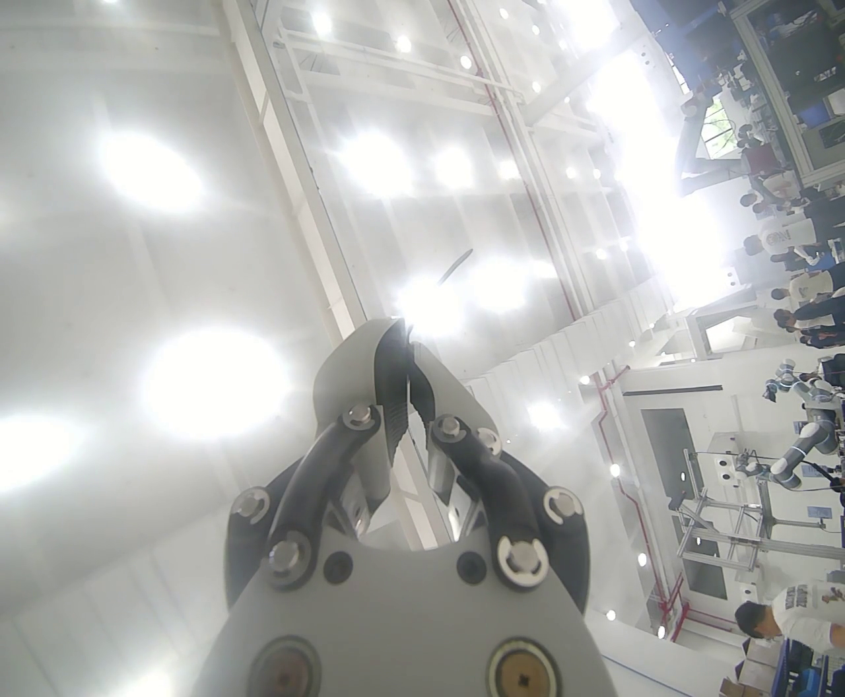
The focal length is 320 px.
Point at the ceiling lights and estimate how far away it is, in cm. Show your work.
Pixel: (148, 170)
Edges: (108, 149), (194, 201)
Size in the image = sqrt((194 - 108)**2 + (201 - 149)**2) = 100 px
Real size ~ 127.7 cm
Depth = focal length * real size / size in the image = 320 * 127.7 / 100 = 408.6 cm
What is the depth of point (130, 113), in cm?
412.1
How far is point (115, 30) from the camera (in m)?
3.989
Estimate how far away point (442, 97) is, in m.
6.185
